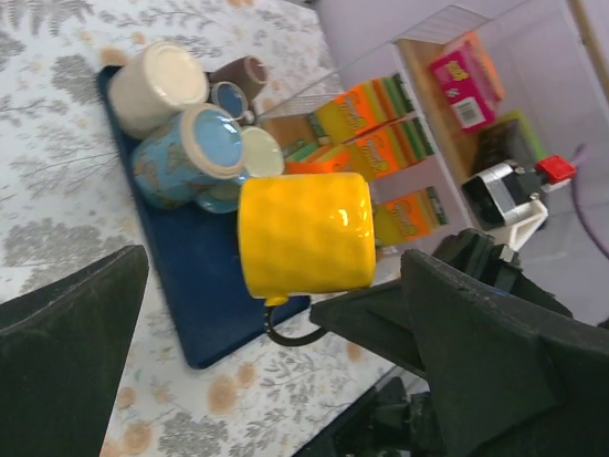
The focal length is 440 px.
If the speckled mug at pixel (192, 154) and the yellow mug at pixel (305, 226) swapped places, would the speckled mug at pixel (192, 154) look smaller to the camera afterward?
Answer:
no
Is `depth(the speckled mug at pixel (192, 154)) - depth(the yellow mug at pixel (305, 226))` positive or negative?
Answer:
positive
If the camera image is displayed rotated a half-turn, which side, right or left, would the speckled mug at pixel (192, 154) be on relative to the yellow mug at pixel (305, 226)?
Answer:
right
When shrinking the frame from the right edge only, which survives the crop longest, the speckled mug at pixel (192, 154) or the yellow mug at pixel (305, 226)?
Answer:
the speckled mug
If this photo were rotated 180 degrees, which would then sit nearer the top edge, the yellow mug at pixel (305, 226) or the speckled mug at pixel (192, 154)?
Answer:
the yellow mug
If a banner gradually covered the image from the bottom up, which of the yellow mug at pixel (305, 226) or the speckled mug at pixel (192, 154) would be hidden first?
Answer:
the yellow mug
